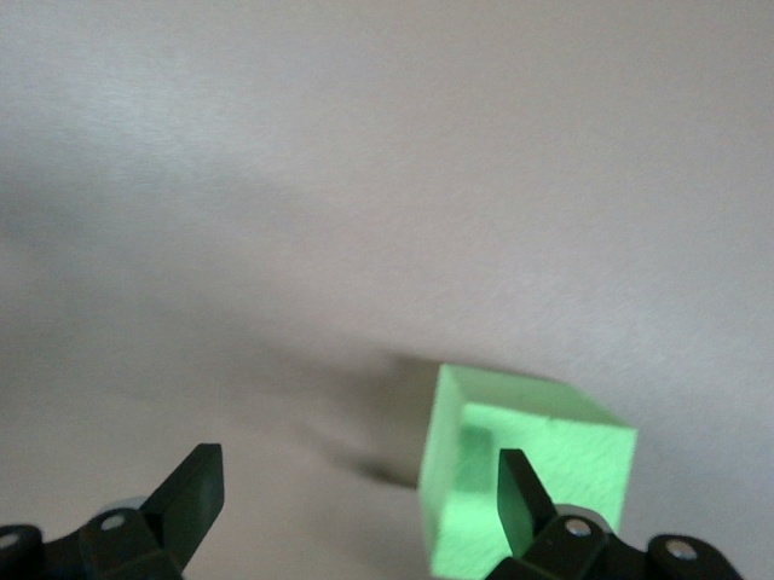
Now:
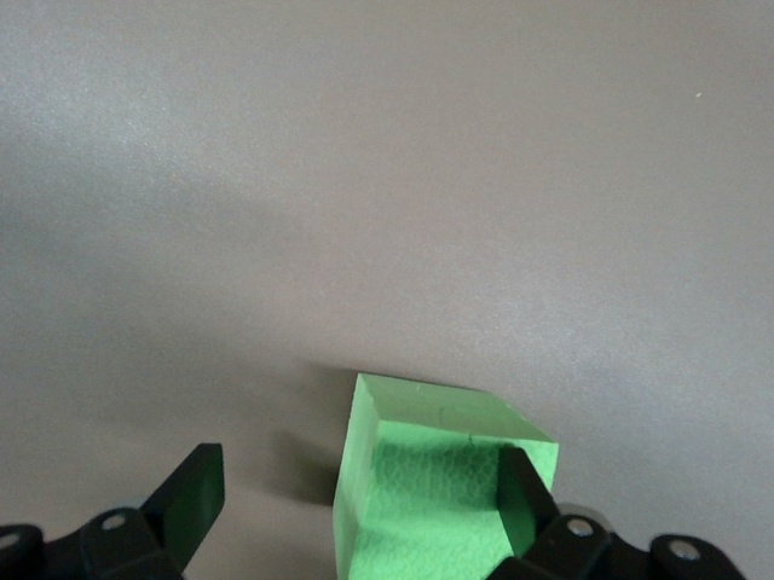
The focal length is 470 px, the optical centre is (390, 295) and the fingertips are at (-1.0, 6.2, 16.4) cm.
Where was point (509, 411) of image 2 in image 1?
[587, 399]
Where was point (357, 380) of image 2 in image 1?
[439, 369]
